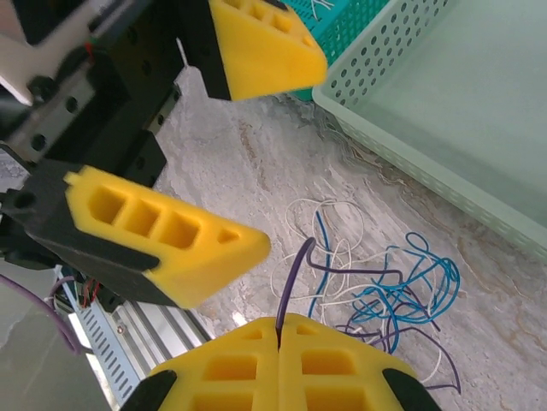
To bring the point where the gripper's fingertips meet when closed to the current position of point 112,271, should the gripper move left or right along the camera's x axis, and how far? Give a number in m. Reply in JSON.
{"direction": "left", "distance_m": 0.049}

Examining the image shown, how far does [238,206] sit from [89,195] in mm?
321

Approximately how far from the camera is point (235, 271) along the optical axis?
0.367 ft

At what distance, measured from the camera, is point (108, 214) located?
0.105 meters

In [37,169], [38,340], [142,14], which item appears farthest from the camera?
[38,340]

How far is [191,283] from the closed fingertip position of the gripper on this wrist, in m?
0.031

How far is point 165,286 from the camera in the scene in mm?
98

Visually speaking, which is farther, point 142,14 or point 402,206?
point 402,206

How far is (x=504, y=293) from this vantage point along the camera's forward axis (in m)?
0.274

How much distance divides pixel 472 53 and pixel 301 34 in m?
0.288

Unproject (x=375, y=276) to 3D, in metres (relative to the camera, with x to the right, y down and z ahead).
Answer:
(0.097, 0.068, 0.321)

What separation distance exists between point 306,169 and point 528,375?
0.895ft

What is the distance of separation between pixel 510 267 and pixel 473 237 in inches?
1.42

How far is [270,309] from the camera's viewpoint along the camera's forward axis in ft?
1.165

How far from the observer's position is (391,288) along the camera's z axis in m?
0.311

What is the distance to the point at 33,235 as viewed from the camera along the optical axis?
91 millimetres

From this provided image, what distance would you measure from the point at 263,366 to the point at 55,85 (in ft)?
0.406

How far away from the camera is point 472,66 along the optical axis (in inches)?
13.72

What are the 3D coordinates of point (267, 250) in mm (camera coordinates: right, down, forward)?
(-2, 15, 112)

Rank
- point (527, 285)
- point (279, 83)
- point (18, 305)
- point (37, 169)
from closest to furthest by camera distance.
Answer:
point (37, 169)
point (279, 83)
point (527, 285)
point (18, 305)

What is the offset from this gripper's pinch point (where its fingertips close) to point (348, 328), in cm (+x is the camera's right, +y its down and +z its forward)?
(6.9, 8.1, 22.2)

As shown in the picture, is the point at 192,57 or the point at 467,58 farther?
the point at 467,58

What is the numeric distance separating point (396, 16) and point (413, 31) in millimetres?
41

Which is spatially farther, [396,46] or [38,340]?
[38,340]

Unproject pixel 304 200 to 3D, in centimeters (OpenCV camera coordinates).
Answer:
(3.4, -0.6, 38.2)

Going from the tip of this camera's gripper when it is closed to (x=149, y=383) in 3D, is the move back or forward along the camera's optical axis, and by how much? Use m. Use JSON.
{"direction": "back", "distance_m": 0.033}

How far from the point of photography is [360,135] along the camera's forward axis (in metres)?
0.339
